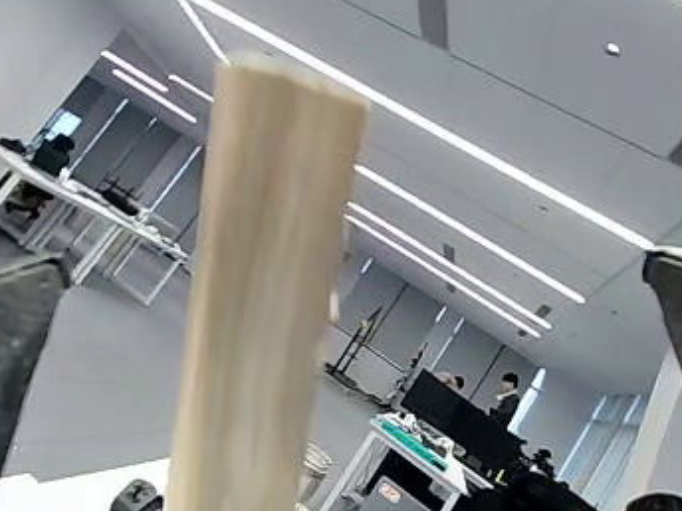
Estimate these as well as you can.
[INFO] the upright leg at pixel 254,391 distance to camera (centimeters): 10
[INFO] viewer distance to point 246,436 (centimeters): 10
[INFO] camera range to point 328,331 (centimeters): 10
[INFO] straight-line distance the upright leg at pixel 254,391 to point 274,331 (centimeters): 1
